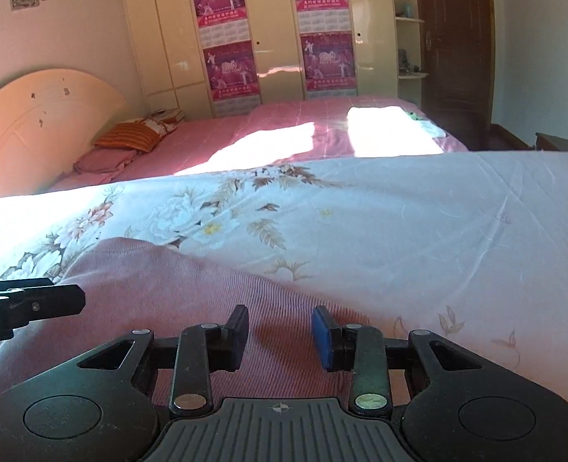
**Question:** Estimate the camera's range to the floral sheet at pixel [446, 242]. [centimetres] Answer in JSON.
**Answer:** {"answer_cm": 23.5}

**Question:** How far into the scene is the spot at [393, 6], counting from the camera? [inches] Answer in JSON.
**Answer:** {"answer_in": 68.7}

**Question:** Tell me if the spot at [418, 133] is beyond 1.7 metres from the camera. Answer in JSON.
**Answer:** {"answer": false}

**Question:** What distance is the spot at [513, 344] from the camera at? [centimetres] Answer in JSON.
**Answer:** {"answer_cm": 14.8}

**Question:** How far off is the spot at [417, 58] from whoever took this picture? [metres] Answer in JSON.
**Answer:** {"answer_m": 2.275}

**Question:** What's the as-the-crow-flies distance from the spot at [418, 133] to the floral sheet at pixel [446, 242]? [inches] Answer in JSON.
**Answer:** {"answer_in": 39.3}

